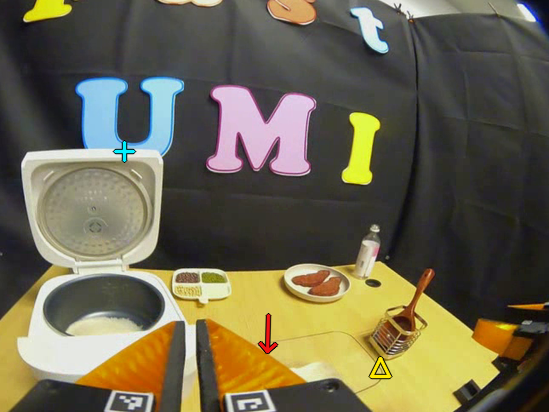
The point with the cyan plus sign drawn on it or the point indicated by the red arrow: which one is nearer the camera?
the point with the cyan plus sign drawn on it

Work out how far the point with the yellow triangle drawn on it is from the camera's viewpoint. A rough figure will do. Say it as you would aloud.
four hundred thirty-four millimetres

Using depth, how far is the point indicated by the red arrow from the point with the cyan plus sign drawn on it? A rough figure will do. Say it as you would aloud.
five hundred eight millimetres

